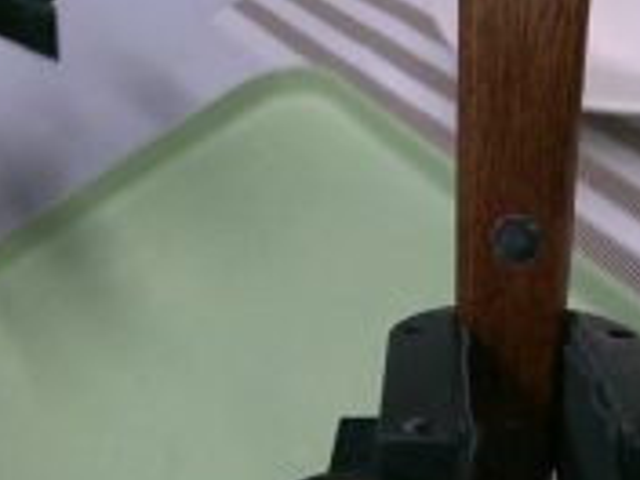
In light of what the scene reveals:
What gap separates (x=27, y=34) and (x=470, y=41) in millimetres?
293

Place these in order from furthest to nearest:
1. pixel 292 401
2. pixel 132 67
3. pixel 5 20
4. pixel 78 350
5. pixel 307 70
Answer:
pixel 132 67
pixel 307 70
pixel 5 20
pixel 78 350
pixel 292 401

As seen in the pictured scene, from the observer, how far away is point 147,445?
0.267 metres

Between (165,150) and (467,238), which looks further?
(165,150)

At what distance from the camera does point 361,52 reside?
38.3cm

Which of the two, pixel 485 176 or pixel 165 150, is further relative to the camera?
pixel 165 150

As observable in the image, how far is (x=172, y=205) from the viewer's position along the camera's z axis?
1.150 feet

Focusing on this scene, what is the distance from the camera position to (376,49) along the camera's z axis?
0.380 meters

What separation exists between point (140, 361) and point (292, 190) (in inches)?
3.58

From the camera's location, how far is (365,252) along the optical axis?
29.1cm

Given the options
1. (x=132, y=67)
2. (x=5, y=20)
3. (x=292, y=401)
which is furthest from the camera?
(x=132, y=67)

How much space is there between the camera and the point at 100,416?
28.4 cm

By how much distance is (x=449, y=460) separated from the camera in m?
0.067

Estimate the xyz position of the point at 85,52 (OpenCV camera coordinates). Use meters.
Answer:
(-0.128, -0.103, 0.475)

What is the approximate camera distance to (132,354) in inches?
11.77

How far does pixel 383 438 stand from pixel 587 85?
230 millimetres

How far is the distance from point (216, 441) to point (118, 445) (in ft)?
0.121

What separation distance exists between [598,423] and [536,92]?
33mm

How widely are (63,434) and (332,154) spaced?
0.490ft

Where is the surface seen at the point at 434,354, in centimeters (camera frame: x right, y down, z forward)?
(1.2, 1.2, 8.3)

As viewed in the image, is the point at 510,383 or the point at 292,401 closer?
the point at 510,383

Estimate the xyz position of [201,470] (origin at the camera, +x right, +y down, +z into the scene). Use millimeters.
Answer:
(-37, 74, 253)

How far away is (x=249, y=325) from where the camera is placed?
28.8 centimetres
